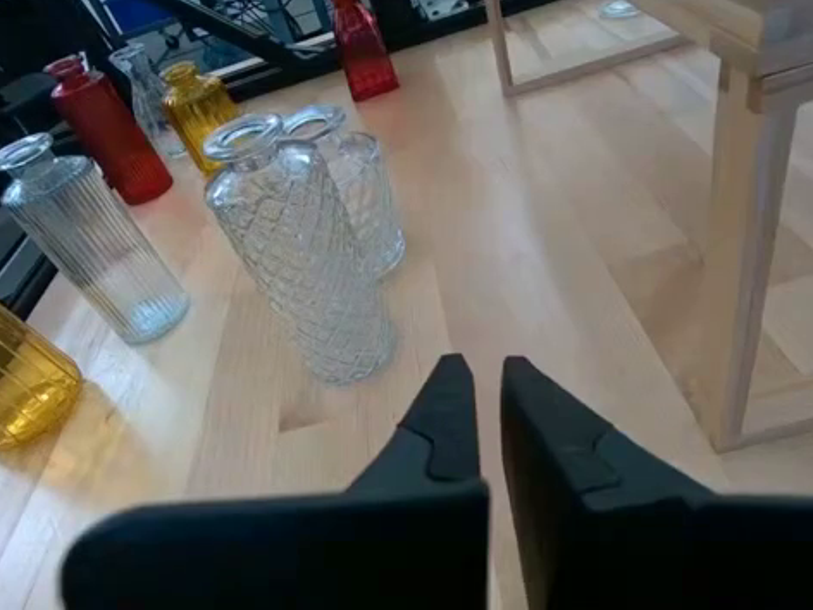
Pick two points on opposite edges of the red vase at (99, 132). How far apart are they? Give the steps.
Physical size: about 5.1 cm
Opposite edges: (82, 144), (129, 113)
Size in pixels = sqrt((129 - 82)^2 + (144 - 113)^2) = 56 px
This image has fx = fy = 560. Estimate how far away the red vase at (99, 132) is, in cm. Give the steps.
Depth = focal length * physical size / size in pixels = 560 * 5.1 / 56 = 51.0 cm
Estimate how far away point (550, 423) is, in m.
0.08
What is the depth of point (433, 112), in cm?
50.6
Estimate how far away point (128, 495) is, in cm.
27.4
